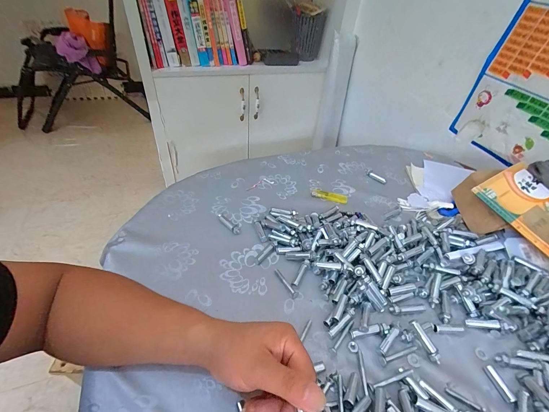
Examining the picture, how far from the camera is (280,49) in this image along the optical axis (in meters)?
1.193

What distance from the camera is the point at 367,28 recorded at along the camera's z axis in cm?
104.7

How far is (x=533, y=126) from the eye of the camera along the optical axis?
598 millimetres

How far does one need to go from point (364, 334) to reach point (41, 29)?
2.505 m

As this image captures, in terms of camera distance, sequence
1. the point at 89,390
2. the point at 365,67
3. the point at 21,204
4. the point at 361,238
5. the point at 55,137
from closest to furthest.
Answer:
the point at 89,390 → the point at 361,238 → the point at 365,67 → the point at 21,204 → the point at 55,137

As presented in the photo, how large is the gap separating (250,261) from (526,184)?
21.71 inches

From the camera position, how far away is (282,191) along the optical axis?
0.580 m

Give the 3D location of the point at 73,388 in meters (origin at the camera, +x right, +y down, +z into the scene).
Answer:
(-0.683, 0.619, 0.912)

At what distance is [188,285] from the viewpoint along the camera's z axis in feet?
1.314

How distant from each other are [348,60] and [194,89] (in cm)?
65.7

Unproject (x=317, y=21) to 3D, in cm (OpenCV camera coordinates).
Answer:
(18.3, -77.6, 112.9)

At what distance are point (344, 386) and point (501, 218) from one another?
1.376ft

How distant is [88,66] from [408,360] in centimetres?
226.9

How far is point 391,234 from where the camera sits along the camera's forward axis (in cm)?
46.7

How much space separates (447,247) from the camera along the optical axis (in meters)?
0.473

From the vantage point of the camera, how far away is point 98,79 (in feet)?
6.077

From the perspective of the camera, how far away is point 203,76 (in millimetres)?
987

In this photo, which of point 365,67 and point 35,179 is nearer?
point 365,67

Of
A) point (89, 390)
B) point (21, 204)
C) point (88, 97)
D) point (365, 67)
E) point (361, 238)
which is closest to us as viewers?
point (89, 390)

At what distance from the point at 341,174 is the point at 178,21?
2.469ft

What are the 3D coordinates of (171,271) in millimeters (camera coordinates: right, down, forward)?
(-159, 102, 415)

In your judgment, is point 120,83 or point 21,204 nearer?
point 21,204

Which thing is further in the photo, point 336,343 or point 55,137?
point 55,137
